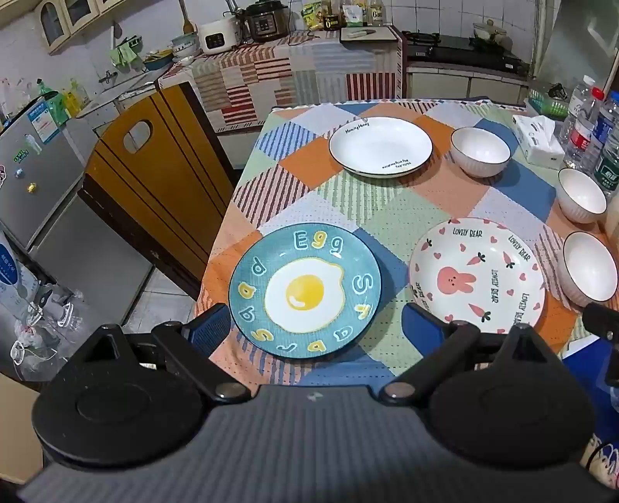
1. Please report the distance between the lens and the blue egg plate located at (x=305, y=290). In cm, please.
About 38.0 cm.
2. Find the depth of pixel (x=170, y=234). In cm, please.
About 58.8 cm.
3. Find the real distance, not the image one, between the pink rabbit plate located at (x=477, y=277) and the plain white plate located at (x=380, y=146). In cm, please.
About 32.5 cm.
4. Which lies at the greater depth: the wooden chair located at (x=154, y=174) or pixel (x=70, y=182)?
Pixel (x=70, y=182).
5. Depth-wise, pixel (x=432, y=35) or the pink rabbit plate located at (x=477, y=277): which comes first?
The pink rabbit plate located at (x=477, y=277).
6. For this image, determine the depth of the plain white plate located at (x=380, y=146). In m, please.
About 0.549 m.
